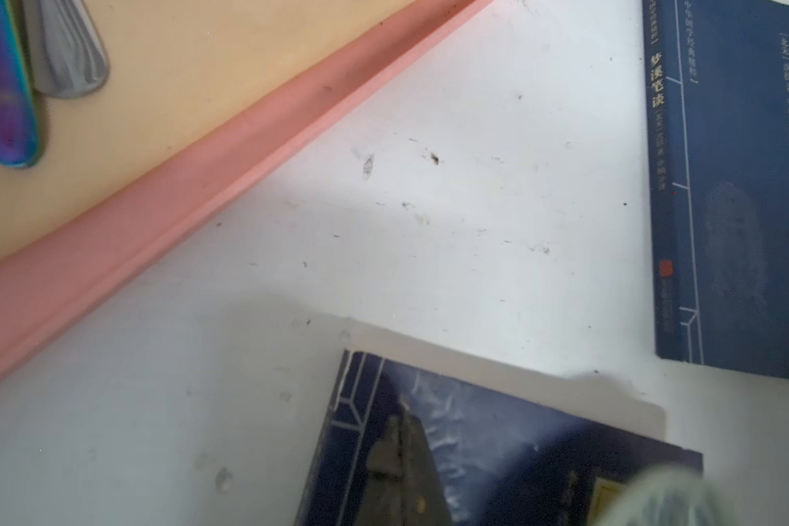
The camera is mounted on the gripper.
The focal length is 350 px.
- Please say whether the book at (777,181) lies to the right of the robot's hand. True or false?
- true
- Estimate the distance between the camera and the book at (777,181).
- 162 mm
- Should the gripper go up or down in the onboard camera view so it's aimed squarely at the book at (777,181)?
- up
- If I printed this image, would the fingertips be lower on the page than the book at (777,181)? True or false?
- true
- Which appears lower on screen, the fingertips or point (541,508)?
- point (541,508)
